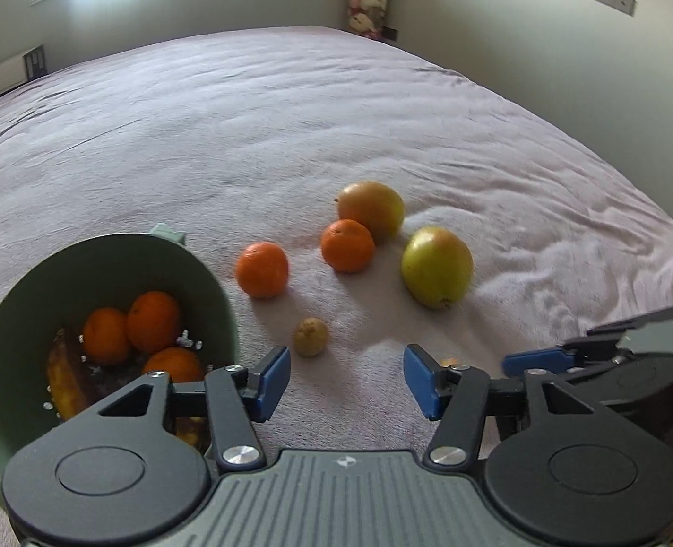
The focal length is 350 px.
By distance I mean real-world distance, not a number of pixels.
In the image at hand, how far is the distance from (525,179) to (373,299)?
0.357m

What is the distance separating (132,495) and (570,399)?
0.334ft

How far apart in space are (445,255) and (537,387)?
0.649 ft

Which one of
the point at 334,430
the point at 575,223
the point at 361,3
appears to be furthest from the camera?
the point at 361,3

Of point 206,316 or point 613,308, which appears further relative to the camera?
point 613,308

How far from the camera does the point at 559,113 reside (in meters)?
1.307

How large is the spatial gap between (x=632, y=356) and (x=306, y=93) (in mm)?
667

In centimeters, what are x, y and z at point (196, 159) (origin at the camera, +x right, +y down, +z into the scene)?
(-18.9, -15.3, 43.1)

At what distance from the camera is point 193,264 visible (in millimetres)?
214

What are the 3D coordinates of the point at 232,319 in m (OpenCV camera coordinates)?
(-0.056, 0.025, 0.183)

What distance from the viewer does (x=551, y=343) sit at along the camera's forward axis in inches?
10.75

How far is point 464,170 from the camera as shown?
458mm

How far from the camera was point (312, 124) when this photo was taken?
1.699 feet

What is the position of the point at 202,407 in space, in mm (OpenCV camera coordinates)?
(-39, 39, 92)

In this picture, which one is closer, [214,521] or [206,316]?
[214,521]

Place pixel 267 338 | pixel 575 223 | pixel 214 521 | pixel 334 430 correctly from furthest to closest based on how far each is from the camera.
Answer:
pixel 575 223
pixel 267 338
pixel 334 430
pixel 214 521

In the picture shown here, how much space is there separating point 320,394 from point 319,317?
0.066 meters

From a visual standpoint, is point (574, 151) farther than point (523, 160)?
Yes

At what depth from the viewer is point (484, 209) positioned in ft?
1.320

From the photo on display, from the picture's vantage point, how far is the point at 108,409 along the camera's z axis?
72mm

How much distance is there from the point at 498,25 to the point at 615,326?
1.897 m

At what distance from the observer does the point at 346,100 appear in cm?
61.4

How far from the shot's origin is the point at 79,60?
133.0 cm
